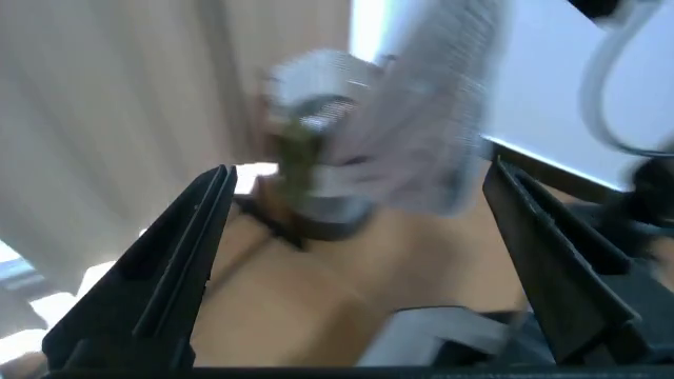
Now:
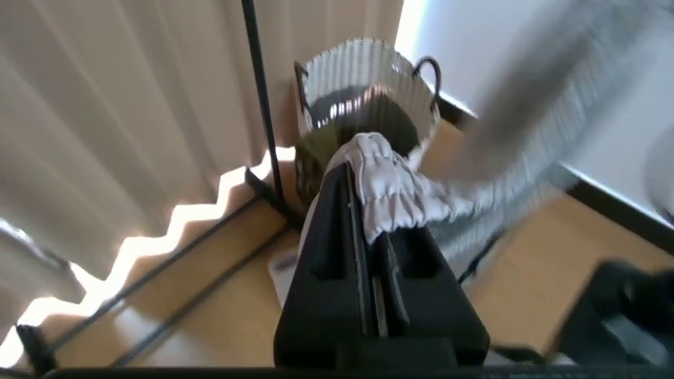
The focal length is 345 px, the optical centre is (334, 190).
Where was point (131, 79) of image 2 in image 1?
[98, 91]
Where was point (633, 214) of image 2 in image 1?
[591, 185]
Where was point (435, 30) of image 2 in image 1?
[387, 43]
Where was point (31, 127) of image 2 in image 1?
out of view
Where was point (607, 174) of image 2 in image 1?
[561, 151]
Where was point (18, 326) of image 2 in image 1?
out of view
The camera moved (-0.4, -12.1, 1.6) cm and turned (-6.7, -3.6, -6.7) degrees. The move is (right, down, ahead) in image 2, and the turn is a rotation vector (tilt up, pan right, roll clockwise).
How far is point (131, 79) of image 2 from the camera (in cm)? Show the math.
Match in image 1: (98, 91)
Lens distortion: small
Corrected for the turn = (98, 91) rotated by (6.7, 3.6, 6.7) degrees = (134, 24)
Disparity in y = 24 - 79 = -55 px
Pixels from centre = 24 - 190 = -166 px
Depth = (focal length * move down - pixels from centre * move ahead) / disparity = (345 * (-12.1) - (-166) * 1.6) / (-55) = (-4174.5 - (-265.6)) / (-55) = -3908.9 / (-55) = 71.1 cm
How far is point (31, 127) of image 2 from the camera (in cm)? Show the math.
Match in image 1: out of view, so can't triangulate
Estimated depth ~ 63.5 cm
